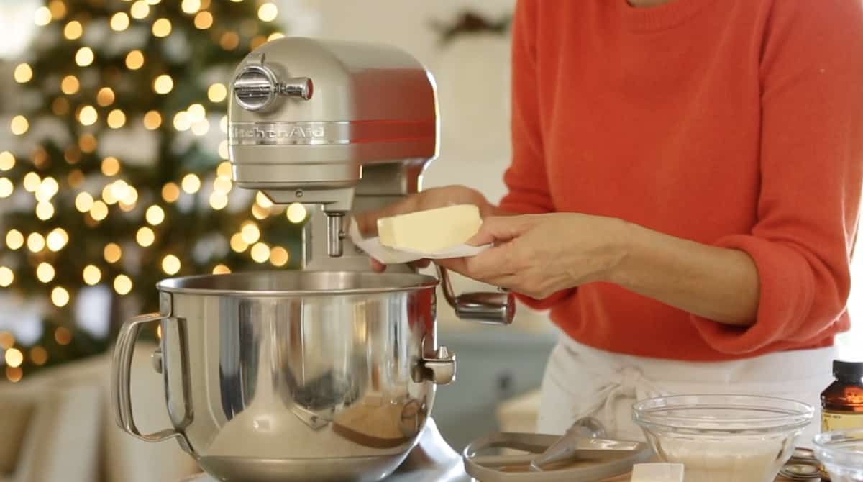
(1) Between the mixer head and the white apron, which is nearer the lens?
Options: the white apron | the mixer head
Solution: the mixer head
(2) what is distance between the white apron near [649, 378] and the stick of butter near [431, 228]
Options: 0.18 metres | 0.36 metres | 0.09 metres | 0.71 metres
Solution: 0.36 metres
(3) Jaw opening for the stick of butter near [431, 228]?
Solution: 0.04 metres.
